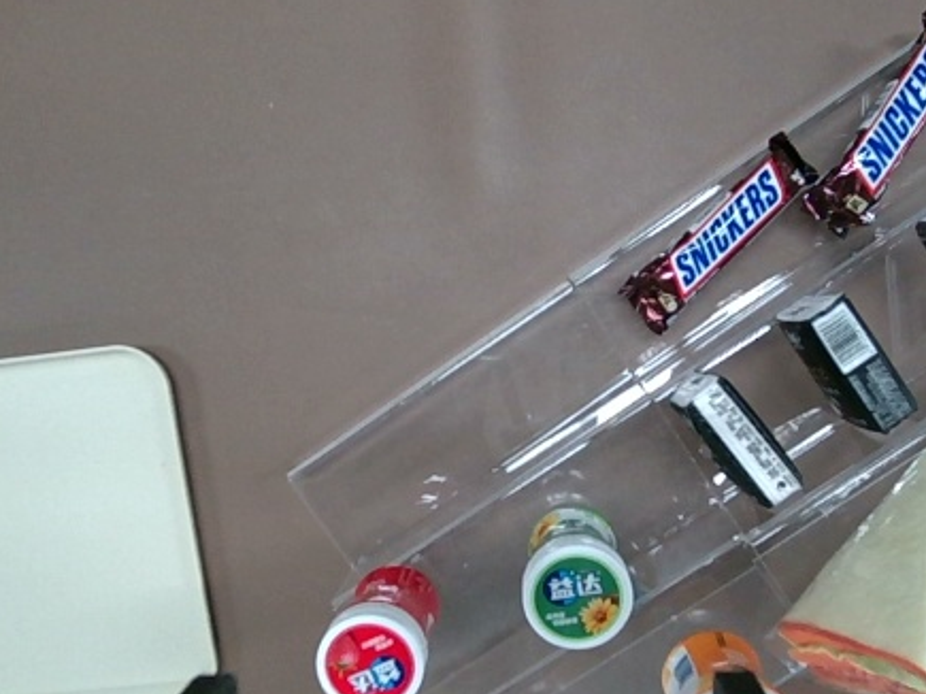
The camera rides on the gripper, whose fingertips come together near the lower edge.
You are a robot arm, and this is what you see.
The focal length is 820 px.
sideways move to the green gum ... right by 3.1 cm
jaw tips to the green gum forward along the tool axis ... 24.5 cm
